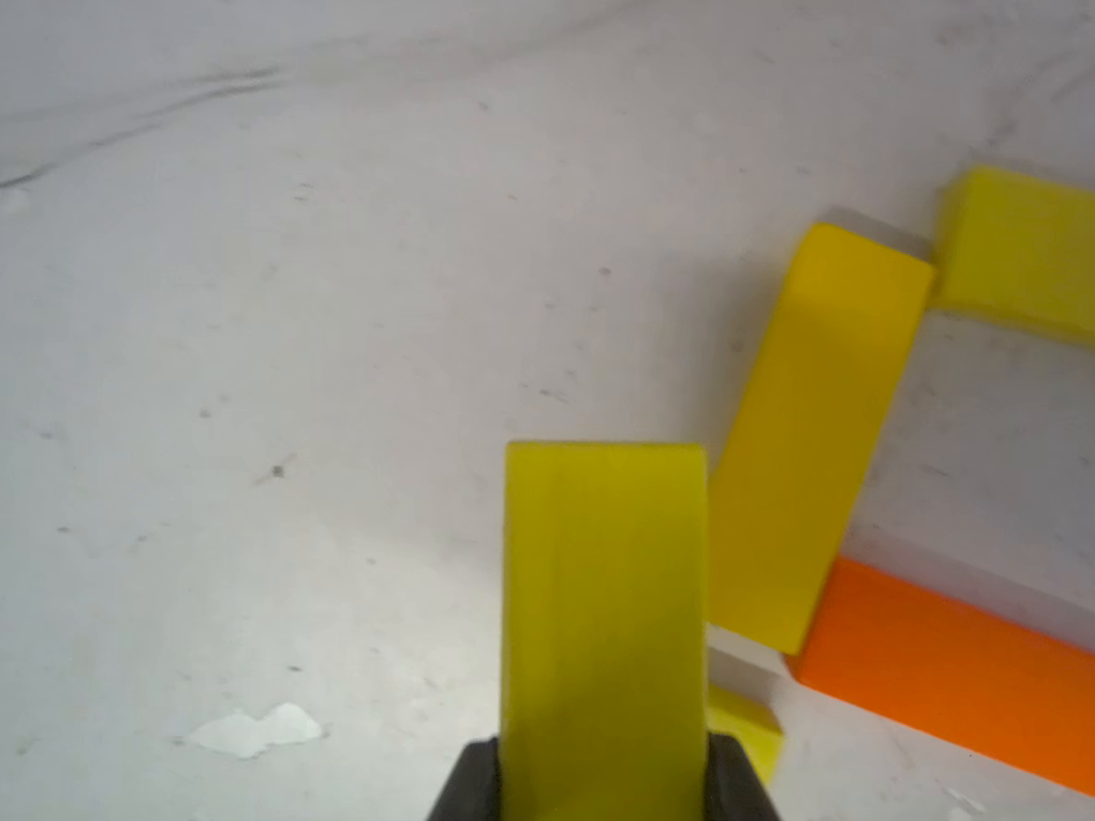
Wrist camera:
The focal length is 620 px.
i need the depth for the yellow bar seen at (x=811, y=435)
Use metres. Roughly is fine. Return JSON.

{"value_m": 0.14}

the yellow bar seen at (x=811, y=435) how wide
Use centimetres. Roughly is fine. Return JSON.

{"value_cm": 3}

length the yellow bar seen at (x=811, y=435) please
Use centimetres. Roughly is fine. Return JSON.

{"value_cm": 9}

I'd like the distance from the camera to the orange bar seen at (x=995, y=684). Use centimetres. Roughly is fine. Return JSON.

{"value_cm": 14}

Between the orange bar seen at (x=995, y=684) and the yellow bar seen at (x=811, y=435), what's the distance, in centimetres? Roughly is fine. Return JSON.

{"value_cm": 7}

